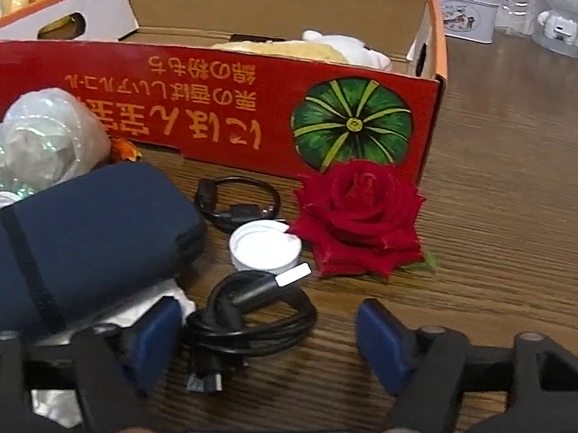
1. Find the true width of the red fabric rose at x=359, y=212.
Just about 4.9 cm.
2. What's the camera depth reading for the cardboard box at x=142, y=64?
Depth: 22.4 cm.
3. The red fabric rose at x=359, y=212 is how far from the camera?
Looks like 18.1 cm.
